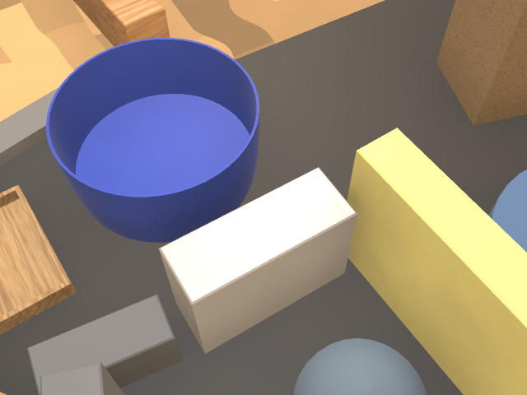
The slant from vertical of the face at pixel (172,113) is 90 degrees.
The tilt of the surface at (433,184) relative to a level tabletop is 0 degrees.
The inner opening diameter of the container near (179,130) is 11.0 centimeters.
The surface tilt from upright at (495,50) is 0 degrees.
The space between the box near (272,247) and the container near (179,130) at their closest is 2.7 centimeters.
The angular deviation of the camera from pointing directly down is 34 degrees.
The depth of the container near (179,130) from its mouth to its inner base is 4.3 centimeters.
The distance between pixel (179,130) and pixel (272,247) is 13.6 centimeters.
